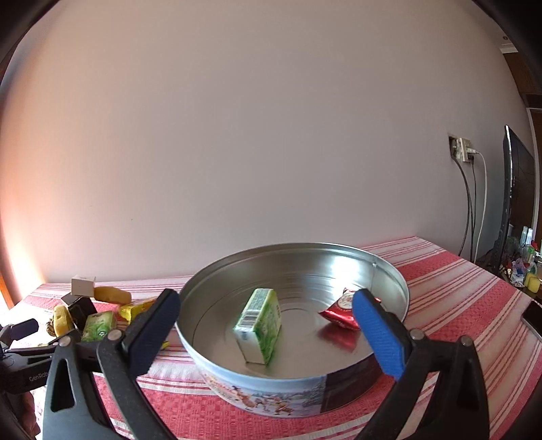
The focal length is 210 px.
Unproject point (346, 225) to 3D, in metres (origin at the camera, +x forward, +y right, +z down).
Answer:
(0.439, 0.182, -0.012)

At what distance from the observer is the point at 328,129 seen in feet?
1.215

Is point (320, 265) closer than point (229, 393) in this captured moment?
No

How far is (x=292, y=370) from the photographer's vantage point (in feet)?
0.581

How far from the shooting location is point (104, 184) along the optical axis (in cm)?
34.6

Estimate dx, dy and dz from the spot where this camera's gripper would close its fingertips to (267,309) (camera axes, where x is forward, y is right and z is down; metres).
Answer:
(0.073, 0.001, 0.043)

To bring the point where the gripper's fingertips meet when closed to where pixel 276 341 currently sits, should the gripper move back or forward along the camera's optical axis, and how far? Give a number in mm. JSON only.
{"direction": "forward", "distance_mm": 91}

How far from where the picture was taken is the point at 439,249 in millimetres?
366

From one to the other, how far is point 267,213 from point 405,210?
363 millimetres

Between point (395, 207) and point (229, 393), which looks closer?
point (229, 393)

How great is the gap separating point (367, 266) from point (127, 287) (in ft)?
1.562

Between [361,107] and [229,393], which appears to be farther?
[361,107]

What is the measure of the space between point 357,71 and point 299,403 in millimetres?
570

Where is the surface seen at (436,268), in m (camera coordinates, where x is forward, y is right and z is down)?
(0.300, 0.335, 0.072)

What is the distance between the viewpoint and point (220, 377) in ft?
0.403

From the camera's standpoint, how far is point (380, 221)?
1.467 feet

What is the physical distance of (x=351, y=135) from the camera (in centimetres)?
37.8

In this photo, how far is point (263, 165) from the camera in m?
0.380

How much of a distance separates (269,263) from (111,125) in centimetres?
43.5

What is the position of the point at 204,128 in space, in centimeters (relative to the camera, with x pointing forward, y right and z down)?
(34.4, -11.3, -19.3)

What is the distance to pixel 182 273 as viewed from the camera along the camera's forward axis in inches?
16.98

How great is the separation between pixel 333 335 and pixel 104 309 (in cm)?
40.6

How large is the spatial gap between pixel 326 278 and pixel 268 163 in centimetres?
23.2

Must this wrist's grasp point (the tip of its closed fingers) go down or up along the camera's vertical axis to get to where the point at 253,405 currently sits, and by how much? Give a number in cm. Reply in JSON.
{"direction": "down", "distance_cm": 10.3}

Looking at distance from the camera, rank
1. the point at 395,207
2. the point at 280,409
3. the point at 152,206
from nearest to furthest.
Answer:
the point at 280,409
the point at 152,206
the point at 395,207

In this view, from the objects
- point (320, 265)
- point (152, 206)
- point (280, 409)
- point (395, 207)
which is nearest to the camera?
point (280, 409)

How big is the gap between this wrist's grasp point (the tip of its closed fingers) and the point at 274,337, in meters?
0.119
